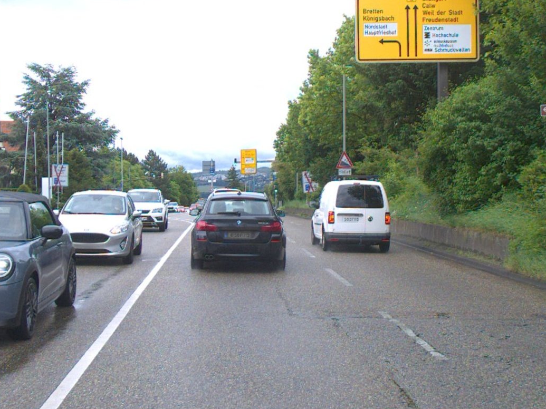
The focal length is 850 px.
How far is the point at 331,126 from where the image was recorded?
166 feet

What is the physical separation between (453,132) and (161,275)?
957cm

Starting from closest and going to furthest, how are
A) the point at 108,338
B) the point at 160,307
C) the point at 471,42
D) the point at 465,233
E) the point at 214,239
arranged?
the point at 108,338
the point at 160,307
the point at 214,239
the point at 465,233
the point at 471,42

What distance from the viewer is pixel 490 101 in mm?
20546

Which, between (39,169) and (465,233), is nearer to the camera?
(465,233)

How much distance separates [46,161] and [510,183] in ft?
207

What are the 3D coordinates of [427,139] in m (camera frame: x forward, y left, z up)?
(23.48, -4.24, 1.70)

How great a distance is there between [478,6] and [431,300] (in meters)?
19.1

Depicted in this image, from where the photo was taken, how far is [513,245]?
55.8ft

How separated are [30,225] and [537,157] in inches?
454

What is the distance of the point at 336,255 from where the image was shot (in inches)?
764

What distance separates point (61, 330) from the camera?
29.3 feet

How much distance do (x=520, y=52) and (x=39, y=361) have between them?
15901 millimetres

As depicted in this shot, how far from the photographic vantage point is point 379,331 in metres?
9.12

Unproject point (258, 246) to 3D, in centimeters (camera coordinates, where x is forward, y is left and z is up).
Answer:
(1526, 25, -72)

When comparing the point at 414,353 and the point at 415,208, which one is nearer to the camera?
the point at 414,353

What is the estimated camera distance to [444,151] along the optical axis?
2317 cm

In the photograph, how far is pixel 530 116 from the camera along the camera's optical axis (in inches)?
792

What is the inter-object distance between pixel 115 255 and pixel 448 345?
11.5m

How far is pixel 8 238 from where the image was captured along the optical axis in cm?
896

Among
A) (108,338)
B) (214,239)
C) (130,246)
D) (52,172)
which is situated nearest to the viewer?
(108,338)

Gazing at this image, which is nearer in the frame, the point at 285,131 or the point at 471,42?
the point at 471,42

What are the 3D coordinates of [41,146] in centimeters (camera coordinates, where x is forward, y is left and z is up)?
(7762, 2125, 505)
